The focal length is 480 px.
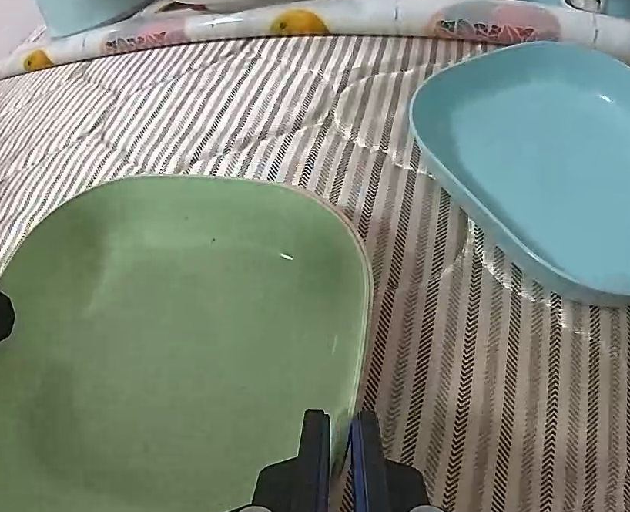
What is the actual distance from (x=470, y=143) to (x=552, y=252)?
6.6 cm

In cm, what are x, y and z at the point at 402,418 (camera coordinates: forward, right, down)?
(14.8, 2.9, 5.3)

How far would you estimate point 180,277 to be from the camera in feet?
0.618

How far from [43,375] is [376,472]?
0.477 ft

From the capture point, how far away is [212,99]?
0.888 ft

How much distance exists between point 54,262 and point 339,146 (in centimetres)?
14.1

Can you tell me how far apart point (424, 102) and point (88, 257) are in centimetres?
16.2

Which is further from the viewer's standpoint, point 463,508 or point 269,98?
point 269,98

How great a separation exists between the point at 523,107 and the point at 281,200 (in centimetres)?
13.4

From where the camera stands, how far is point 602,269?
163mm

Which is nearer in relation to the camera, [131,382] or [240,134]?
[131,382]

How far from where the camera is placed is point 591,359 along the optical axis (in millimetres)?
147

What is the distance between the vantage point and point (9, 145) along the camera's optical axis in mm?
299

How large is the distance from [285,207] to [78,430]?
11.5 centimetres

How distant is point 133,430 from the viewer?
0.154 meters

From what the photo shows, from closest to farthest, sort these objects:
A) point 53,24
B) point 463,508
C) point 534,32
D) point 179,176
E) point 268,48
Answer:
point 463,508 < point 179,176 < point 534,32 < point 268,48 < point 53,24

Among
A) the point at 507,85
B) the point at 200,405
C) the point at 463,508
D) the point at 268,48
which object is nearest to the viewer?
the point at 463,508

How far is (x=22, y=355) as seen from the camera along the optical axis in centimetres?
16.0

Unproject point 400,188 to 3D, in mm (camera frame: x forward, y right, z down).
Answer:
(206, 37, -30)

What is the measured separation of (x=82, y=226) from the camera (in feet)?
0.621

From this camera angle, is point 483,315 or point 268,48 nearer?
point 483,315

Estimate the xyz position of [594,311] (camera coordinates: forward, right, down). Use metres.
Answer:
(0.157, 0.106, 0.019)

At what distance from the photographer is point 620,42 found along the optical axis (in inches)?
8.82
